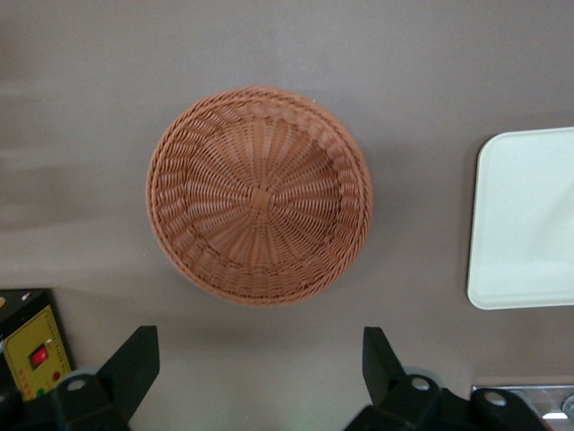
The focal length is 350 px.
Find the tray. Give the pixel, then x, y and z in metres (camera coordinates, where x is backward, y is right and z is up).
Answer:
[525,216], at (-0.490, 0.334, 0.005)

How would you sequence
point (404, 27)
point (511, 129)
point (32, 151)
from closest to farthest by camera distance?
1. point (404, 27)
2. point (511, 129)
3. point (32, 151)

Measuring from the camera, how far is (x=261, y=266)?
519 mm

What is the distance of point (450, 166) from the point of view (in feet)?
1.56

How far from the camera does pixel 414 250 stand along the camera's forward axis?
1.694ft

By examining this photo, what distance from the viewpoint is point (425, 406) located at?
9.4cm

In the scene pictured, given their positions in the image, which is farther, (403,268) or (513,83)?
(403,268)

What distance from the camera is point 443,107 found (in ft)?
1.48

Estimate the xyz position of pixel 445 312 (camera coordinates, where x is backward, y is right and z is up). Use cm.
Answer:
(-54.7, 24.6, -14.5)

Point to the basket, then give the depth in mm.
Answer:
[257, 193], 485 mm

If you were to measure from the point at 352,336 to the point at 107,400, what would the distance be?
51.4cm

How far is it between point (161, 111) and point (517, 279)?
0.57 m

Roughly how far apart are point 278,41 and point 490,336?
0.55m

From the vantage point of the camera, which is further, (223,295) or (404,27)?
(223,295)

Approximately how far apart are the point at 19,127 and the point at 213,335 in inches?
16.59

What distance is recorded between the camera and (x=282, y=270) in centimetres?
51.4

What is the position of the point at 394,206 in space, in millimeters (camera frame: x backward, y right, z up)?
(-496, 149, 19)

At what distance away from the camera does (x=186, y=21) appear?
0.43 meters

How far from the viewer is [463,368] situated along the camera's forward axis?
22.79 inches
